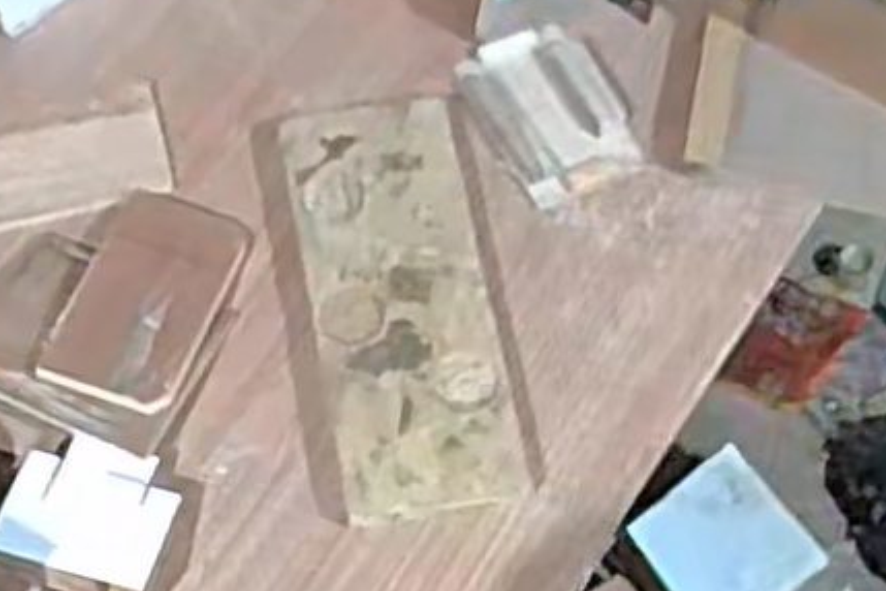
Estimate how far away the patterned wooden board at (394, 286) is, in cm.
77.8
